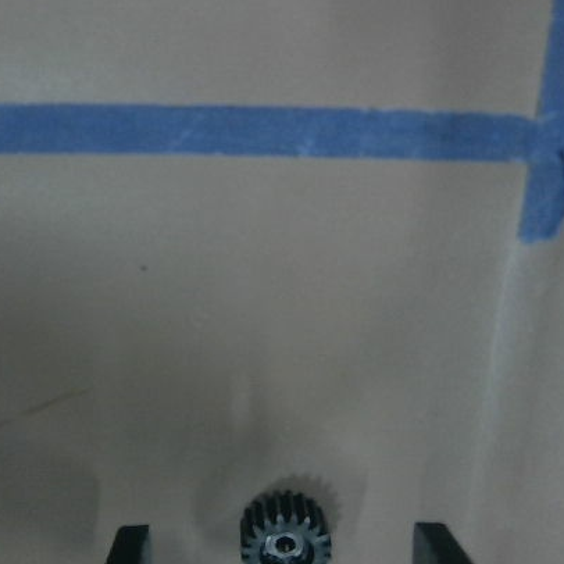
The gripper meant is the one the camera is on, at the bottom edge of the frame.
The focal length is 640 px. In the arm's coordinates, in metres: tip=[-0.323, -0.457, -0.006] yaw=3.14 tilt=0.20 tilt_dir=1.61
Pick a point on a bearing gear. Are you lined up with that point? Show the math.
Bearing gear: pixel (285, 545)
Spot straight below the gripper: (280, 553)
Gap right in the picture ~ 0.001 m
Gap up in the picture ~ 0.002 m
Picture right, in the arm's axes = (cos(yaw), sin(yaw)) = (cos(3.14), sin(3.14)) = (-1.000, 0.002)
Picture up, in the arm's axes = (-sin(yaw), cos(yaw)) = (-0.002, -1.000)
Move = gap right * picture right + gap up * picture up = 0.001 * (-1.000, 0.002) + 0.002 * (-0.002, -1.000) = (-0.001, -0.002) m
New position = tip + move = (-0.323, -0.457) + (-0.001, -0.002) = (-0.324, -0.459) m
Distance to move = sqrt((-0.001)**2 + (-0.002)**2) = 0.002 m
Lined up (within 0.02 m)? 0.002 < 0.02, so yes
